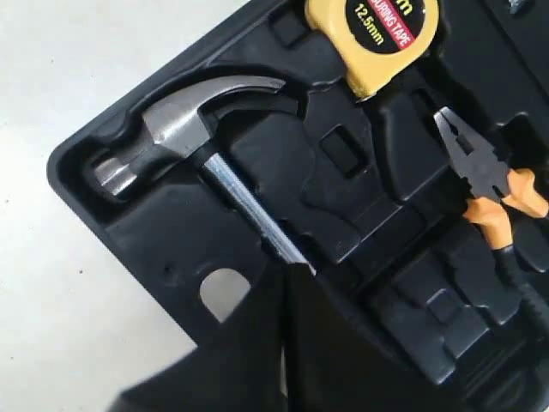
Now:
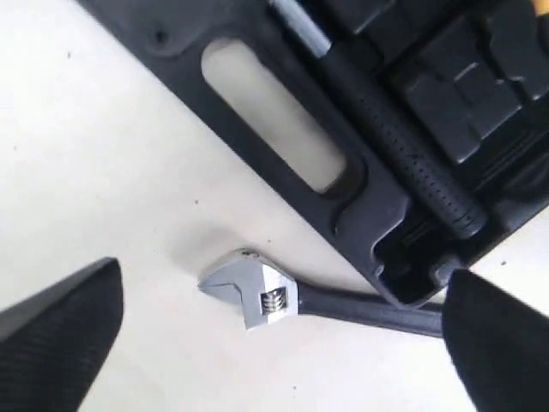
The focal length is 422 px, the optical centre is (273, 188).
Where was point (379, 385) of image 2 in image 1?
out of view
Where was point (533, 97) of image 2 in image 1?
[499, 322]
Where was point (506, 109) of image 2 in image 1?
[476, 331]
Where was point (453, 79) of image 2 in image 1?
[425, 303]
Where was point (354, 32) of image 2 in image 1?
[336, 261]
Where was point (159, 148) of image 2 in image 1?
[149, 360]
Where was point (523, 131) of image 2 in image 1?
[494, 351]
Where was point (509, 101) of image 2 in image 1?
[478, 324]
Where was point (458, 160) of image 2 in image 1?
[438, 381]
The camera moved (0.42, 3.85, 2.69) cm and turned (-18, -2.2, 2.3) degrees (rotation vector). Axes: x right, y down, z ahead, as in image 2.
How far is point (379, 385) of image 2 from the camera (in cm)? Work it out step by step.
Same point in image 1: out of view, so can't triangulate
Depth by eye ≈ 29.8 cm
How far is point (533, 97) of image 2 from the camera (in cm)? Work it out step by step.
Same point in image 1: (499, 322)
Lens distortion: small
Corrected for the turn = (499, 322) rotated by (18, 2.2, -2.3) degrees = (512, 177)
Disparity in y = 177 - 97 = 80 px
Pixels from centre = 177 - 188 = -11 px
Depth = (focal length · move down - pixels from centre · move ahead) / disparity = (422 · 3.85 - (-11) · 2.69) / 80 = (1624.7 - (-29.59)) / 80 = 1654.29 / 80 = 20.7 cm
